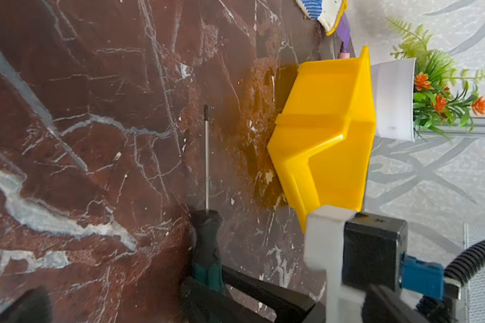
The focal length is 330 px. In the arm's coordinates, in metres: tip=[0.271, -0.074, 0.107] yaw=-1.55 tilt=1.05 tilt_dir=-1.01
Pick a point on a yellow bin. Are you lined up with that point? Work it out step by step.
Yellow bin: pixel (321, 140)
Spot straight below the gripper: (34, 238)
Gap right in the image ≈ 0.242 m
Gap up in the image ≈ 0.030 m
Image right, in the arm's axes = (cos(yaw), sin(yaw)) = (cos(-1.55), sin(-1.55)) = (0.021, -1.000)
Image up, in the arm's axes = (-sin(yaw), cos(yaw)) = (1.000, 0.021)
Move = gap right × image right + gap up × image up = 0.242 × (0.021, -1.000) + 0.030 × (1.000, 0.021) = (0.035, -0.241) m
Goal = tip + move = (0.271, -0.074) + (0.035, -0.241) = (0.306, -0.315) m
Length of the move = √(0.035² + (-0.241)²) = 0.244 m
Lined up (within 0.02 m)? 0.244 ≥ 0.02, so no
